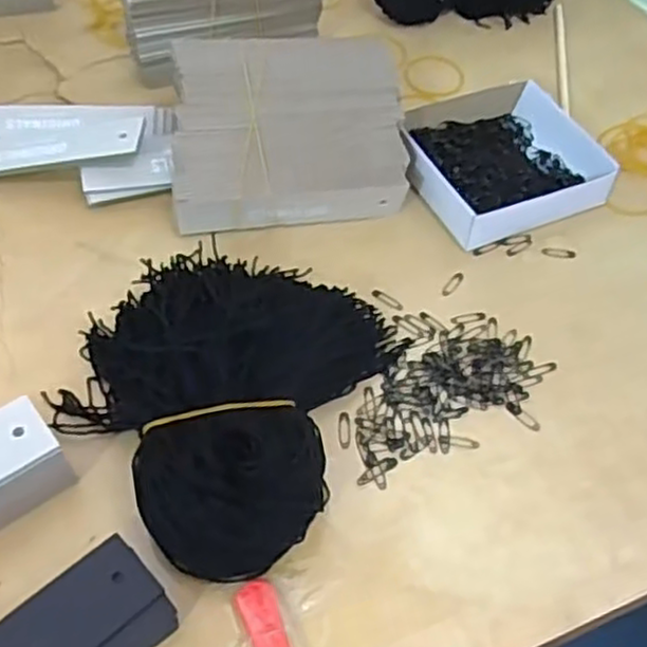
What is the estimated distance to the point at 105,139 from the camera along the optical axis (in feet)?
1.41

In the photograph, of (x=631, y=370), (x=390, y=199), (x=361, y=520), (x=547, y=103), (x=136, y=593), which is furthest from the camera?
(x=547, y=103)

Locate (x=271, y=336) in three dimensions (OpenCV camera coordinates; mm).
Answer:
(-23, 6, 338)

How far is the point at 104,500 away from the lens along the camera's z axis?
323mm

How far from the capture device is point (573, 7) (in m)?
0.60

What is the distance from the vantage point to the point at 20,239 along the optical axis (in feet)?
1.37

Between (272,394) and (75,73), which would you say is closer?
(272,394)

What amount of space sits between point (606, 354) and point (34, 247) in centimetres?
31.2

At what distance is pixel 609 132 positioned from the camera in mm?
513

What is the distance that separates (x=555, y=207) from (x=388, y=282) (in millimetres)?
118

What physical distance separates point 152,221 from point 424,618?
260 mm

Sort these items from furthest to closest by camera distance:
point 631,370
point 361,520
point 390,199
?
point 390,199, point 631,370, point 361,520

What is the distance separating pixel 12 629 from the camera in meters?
0.27

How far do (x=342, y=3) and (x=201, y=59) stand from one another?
213 mm

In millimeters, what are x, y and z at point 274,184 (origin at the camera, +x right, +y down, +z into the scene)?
(-26, -75, 408)

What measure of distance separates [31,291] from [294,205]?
0.480ft

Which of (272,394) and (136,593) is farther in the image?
(272,394)

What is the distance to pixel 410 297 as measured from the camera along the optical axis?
1.326 ft

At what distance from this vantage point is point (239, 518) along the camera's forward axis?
0.28 meters

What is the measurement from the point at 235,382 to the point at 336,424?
5.8 cm

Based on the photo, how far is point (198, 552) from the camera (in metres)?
0.29

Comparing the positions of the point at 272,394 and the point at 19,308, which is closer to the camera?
the point at 272,394

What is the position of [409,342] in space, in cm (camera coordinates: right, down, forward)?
(4.5, 1.0, 38.4)
